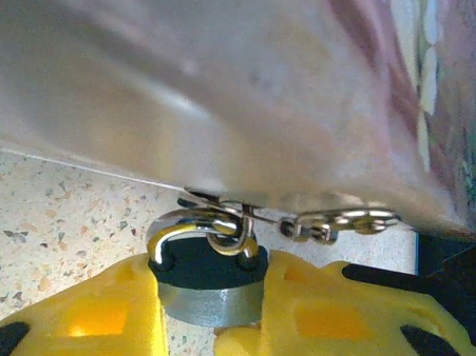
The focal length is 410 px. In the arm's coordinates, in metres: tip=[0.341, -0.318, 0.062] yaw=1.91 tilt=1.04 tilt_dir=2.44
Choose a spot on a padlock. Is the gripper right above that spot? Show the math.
Padlock: pixel (209, 289)
Going straight down, the gripper lands at: (75, 240)
Gap right in the picture ≈ -0.010 m (as if seen from straight overhead; perspective puts the point's pixel right of the landing spot)
Gap up in the picture ≈ 0.004 m
Picture right, in the arm's axes = (cos(yaw), sin(yaw)) = (cos(1.91), sin(1.91)) = (-0.333, 0.943)
Picture up, in the arm's axes = (-sin(yaw), cos(yaw)) = (-0.943, -0.333)
Move = gap right × picture right + gap up × picture up = -0.010 × (-0.333, 0.943) + 0.004 × (-0.943, -0.333) = (0.000, -0.011) m
Goal = tip + move = (0.341, -0.318) + (0.000, -0.011) = (0.341, -0.329) m
Length of the move = √(0.000² + (-0.011)²) = 0.011 m
Lined up (within 0.02 m)? 0.011 < 0.02, so yes
